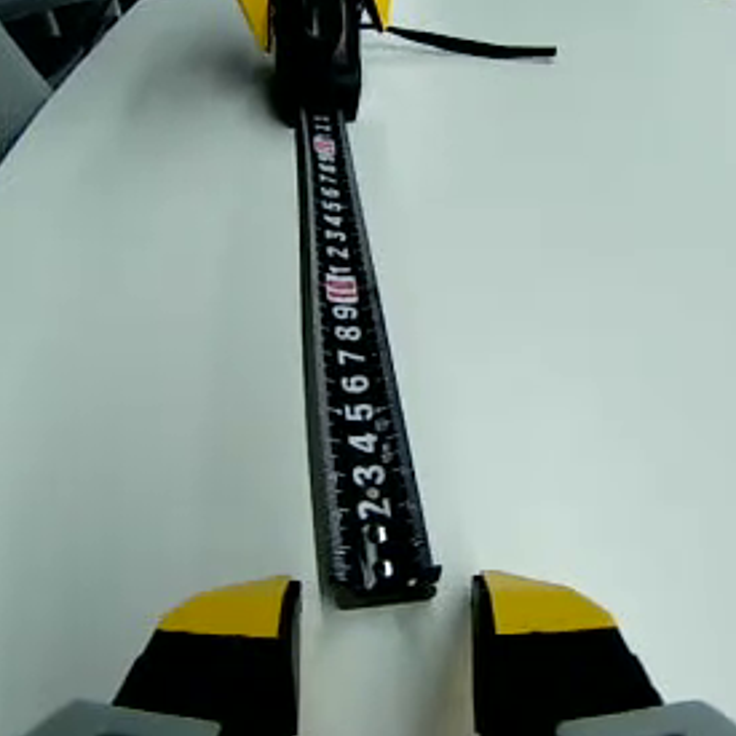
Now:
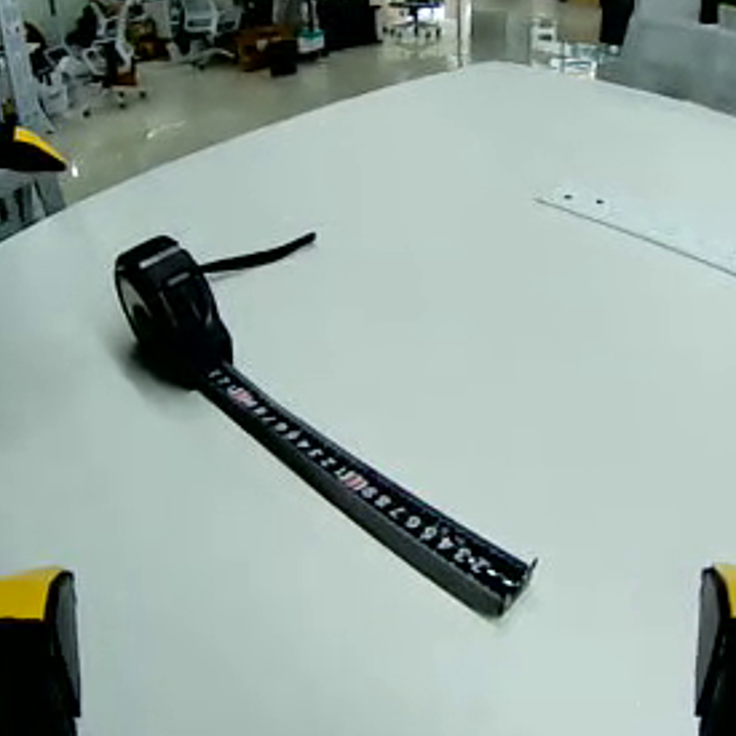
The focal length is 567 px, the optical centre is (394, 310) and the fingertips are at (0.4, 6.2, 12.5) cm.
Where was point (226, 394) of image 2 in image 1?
[311, 140]
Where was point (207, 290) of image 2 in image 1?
[352, 18]
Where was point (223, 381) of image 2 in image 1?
[321, 127]
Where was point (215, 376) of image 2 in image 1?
[319, 120]
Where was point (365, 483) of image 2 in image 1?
[353, 299]
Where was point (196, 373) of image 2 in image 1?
[301, 109]
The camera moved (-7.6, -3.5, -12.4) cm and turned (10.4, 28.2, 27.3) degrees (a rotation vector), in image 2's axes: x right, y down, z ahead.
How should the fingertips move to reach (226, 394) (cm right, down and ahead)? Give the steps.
Match in image 1: (311, 140)
Lens distortion: small
Corrected for the turn = (311, 140) rotated by (-10.4, -28.2, -27.3) degrees = (-72, 362)
Parallax in x = -72 − 226 = -298 px
Pixels from centre = -72 − 394 = -466 px
Depth = (focal length × move right − pixels from centre × move ahead) / parallax = (567 × (-7.6) − (-466) × (-12.4)) / (-298) = (-4309.2 − 5778.4) / (-298) = -10087.6 / (-298) = 33.9 cm
Right of the camera ≈ -10.4 cm
Down from the camera ≈ 5.2 cm
From the fingertips = (right, down, depth) − fingertips = (-10.4, 5.2, 33.9) − (0.4, 6.2, 12.5) = (-10.8, -1.0, 21.4) cm
Between the fingers? no
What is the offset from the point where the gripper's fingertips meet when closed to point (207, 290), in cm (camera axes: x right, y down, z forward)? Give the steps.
Match in image 1: (352, 18)
Lens distortion: significant, but it mostly cancels in the depth
Corrected for the turn = (352, 18) rotated by (-10.4, -28.2, -27.3) degrees = (-78, 216)
Parallax in x = -78 − 207 = -285 px
Pixels from centre = -78 − 394 = -472 px
Depth = (focal length × move right − pixels from centre × move ahead) / parallax = (567 × (-7.6) − (-472) × (-12.4)) / (-285) = (-4309.2 − 5852.8) / (-285) = -10162 / (-285) = 35.7 cm
Right of the camera ≈ -12.2 cm
Down from the camera ≈ -1.3 cm
From the fingertips = (right, down, depth) − fingertips = (-12.2, -1.3, 35.7) − (0.4, 6.2, 12.5) = (-12.6, -7.5, 23.2) cm
Between the fingers? no
